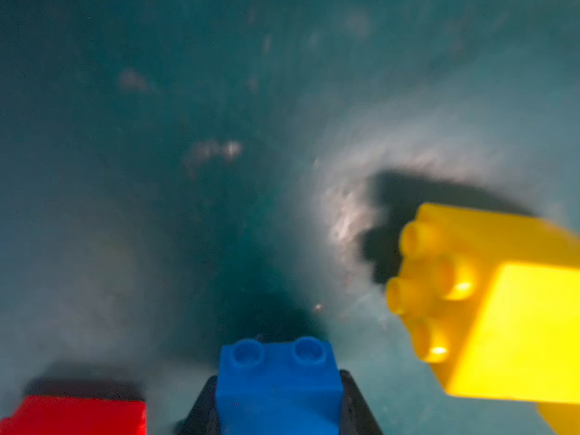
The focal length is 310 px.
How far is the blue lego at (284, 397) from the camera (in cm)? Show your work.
True span ≈ 3.2 cm
Edge pixels: (215, 397), (342, 397)
Span in the image = 342 − 215 = 127 px
Depth = focal length × true span ÷ span in the image = 310 × 3.2 ÷ 127 = 7.8 cm
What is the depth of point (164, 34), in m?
0.071
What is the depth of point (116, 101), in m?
0.075
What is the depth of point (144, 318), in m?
0.097
